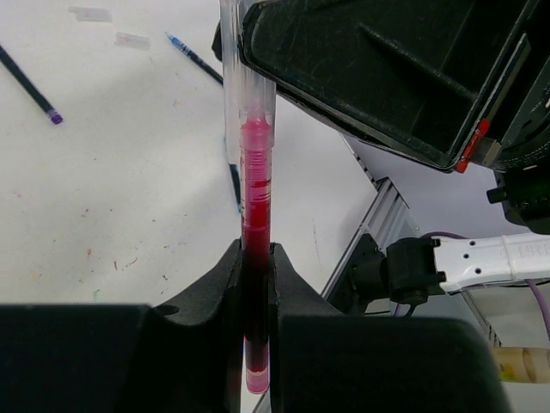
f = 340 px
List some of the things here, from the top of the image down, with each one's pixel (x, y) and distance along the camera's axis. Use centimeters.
clear tape piece: [82, 14]; 38.6 cm
clear tape piece: [121, 39]; 41.1 cm
black purple pen: [27, 86]; 32.1 cm
blue pen: [233, 168]; 46.1 cm

